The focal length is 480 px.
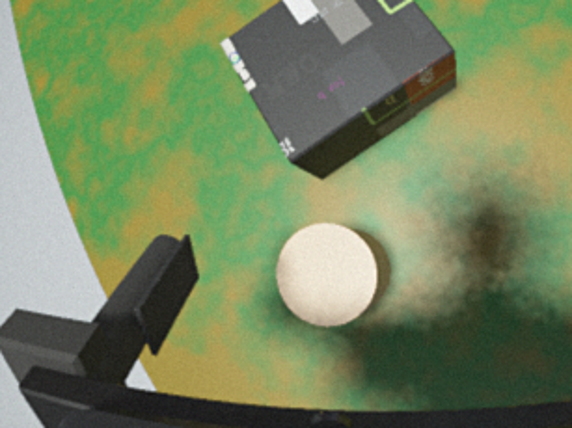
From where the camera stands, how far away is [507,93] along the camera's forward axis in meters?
0.157

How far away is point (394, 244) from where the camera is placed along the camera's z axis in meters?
0.168

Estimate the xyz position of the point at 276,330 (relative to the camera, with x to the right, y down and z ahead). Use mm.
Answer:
(-5, 45, 181)

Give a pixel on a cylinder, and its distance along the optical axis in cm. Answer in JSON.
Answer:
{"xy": [332, 274], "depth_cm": 14.2}

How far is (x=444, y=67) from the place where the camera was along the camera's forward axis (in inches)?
5.41

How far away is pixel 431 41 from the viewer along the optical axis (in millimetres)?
132

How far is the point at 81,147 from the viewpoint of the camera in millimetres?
224

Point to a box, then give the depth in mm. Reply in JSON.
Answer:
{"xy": [341, 64], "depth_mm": 141}

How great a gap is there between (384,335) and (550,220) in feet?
0.239

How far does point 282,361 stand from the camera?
17.9cm

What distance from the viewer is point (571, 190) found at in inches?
5.76

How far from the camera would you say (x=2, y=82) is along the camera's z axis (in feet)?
4.776

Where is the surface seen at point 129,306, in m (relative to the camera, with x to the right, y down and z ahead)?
(-0.029, 0.017, 0.085)

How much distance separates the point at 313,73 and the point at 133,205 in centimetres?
10.9
